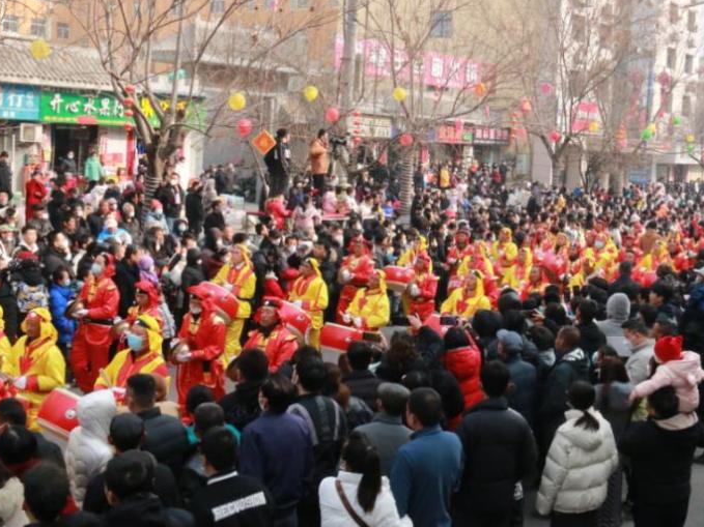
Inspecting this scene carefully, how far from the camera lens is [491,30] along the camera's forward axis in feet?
113

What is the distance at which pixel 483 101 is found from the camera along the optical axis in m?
23.8

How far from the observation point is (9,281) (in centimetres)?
935

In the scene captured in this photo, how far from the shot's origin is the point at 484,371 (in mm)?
5117

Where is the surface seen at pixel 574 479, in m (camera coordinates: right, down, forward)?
(1.22, 1.18, 5.21)

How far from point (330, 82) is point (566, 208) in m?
6.84

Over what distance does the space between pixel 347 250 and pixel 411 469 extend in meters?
7.91

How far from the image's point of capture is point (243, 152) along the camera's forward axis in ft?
105

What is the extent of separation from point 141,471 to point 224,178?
21.5 m

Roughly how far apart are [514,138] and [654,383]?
29.7 meters

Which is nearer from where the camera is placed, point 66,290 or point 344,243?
point 66,290

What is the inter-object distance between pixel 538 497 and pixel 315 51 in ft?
71.3

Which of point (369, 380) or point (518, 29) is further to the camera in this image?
point (518, 29)

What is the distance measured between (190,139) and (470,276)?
15943 mm

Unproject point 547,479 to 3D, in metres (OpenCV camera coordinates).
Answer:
(1.08, 1.19, 5.25)

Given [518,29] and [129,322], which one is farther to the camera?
[518,29]

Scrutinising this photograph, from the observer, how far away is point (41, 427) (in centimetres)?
577

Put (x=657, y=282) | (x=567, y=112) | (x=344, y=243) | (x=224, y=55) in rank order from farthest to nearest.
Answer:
(x=567, y=112)
(x=224, y=55)
(x=344, y=243)
(x=657, y=282)

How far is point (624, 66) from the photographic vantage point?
31.8 meters

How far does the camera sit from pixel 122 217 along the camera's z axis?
1340 cm

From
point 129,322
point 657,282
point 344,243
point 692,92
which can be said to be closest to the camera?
point 129,322

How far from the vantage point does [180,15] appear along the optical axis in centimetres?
1387

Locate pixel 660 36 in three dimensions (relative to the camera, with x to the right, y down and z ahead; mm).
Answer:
(13751, -10120, 41687)
